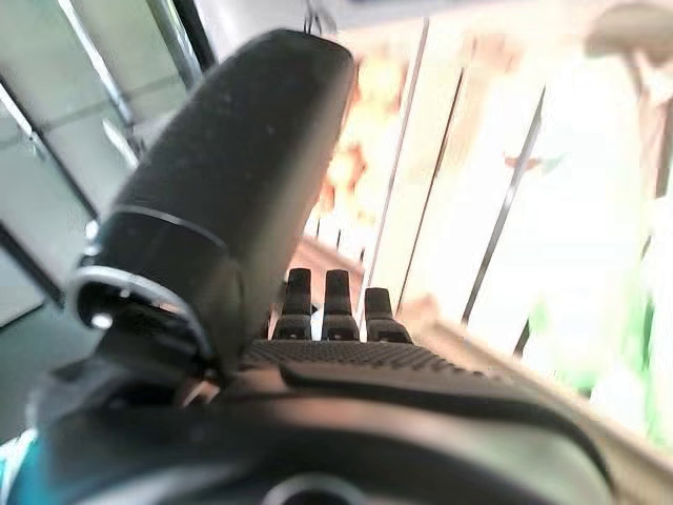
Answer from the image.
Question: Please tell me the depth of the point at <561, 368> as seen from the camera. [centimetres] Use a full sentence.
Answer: Relative to the camera, the point at <561, 368> sits at a depth of 37.9 centimetres.

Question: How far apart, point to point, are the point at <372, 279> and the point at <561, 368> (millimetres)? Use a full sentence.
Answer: The 3D distance between the point at <372, 279> and the point at <561, 368> comes to 246 millimetres.

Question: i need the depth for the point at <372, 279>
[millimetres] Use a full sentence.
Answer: In camera coordinates, the point at <372, 279> has a depth of 427 millimetres.

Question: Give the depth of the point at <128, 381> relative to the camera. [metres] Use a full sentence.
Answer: Looking through the camera, the point at <128, 381> is about 0.052 metres away.

